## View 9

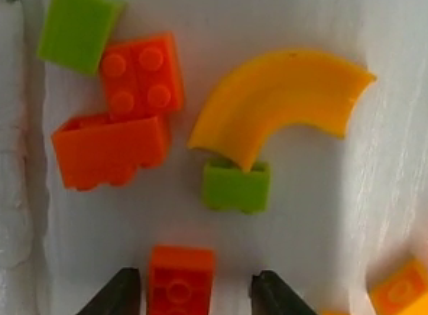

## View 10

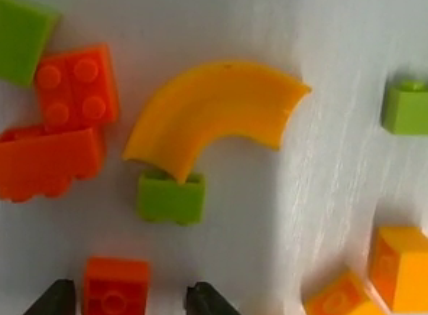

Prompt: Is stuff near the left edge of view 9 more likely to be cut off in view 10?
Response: yes

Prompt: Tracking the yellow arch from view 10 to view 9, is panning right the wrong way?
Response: no

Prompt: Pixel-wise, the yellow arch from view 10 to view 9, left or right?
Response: right

